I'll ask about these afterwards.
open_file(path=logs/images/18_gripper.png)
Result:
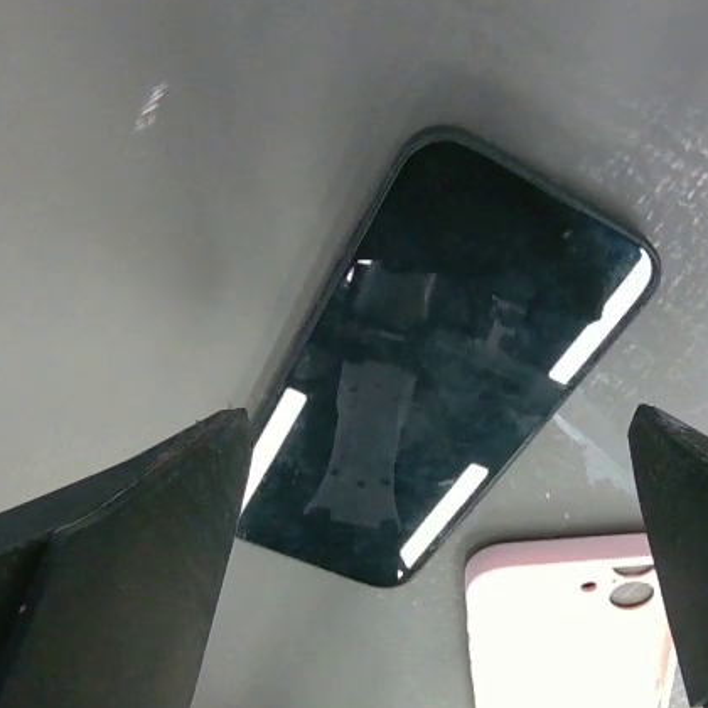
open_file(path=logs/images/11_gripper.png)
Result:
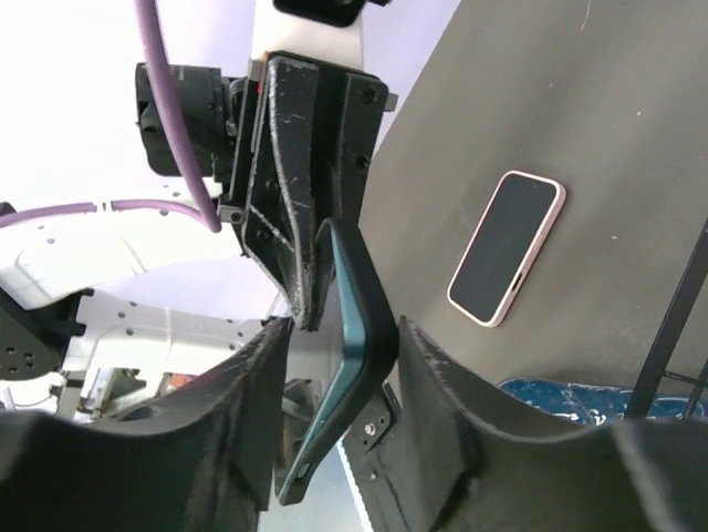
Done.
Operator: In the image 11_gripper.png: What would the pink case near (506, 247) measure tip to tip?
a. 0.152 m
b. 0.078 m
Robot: a. 0.152 m
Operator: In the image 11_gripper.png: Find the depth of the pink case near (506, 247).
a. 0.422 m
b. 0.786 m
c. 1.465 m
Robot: a. 0.422 m
